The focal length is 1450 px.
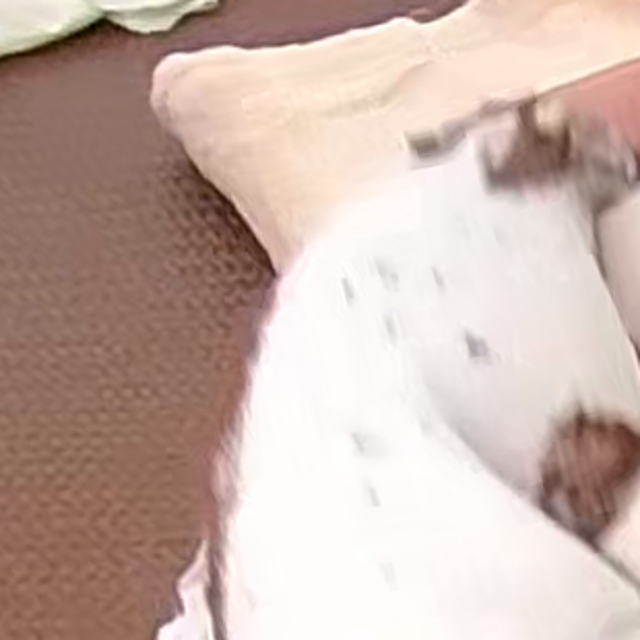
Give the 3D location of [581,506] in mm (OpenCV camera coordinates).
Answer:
(27, 19, 147)

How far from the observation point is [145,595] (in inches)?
14.41

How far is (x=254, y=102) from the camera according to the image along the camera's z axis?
19.15 inches

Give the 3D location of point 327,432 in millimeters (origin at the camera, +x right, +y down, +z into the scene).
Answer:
(1, 11, 147)

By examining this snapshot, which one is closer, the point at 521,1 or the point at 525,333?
the point at 525,333

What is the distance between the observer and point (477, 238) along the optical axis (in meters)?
0.160

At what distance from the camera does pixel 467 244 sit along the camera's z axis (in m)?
0.159

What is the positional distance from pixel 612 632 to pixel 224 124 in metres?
0.372

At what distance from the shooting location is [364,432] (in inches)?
5.69

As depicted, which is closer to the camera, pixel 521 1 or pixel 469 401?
pixel 469 401

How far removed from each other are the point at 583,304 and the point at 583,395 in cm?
1.2

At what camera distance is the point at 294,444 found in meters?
0.149

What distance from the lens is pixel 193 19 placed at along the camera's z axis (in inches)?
25.52

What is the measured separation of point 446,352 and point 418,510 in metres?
0.020

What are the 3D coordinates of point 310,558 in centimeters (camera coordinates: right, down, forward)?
(-0.1, 2.3, 13.9)

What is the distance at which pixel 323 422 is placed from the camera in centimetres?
14.8

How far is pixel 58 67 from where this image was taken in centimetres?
63.6

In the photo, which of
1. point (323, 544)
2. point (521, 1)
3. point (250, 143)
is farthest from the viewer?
point (521, 1)

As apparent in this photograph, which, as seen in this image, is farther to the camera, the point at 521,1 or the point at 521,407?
the point at 521,1

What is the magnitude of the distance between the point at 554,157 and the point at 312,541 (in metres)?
0.057

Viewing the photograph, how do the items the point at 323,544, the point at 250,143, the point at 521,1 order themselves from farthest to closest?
1. the point at 521,1
2. the point at 250,143
3. the point at 323,544
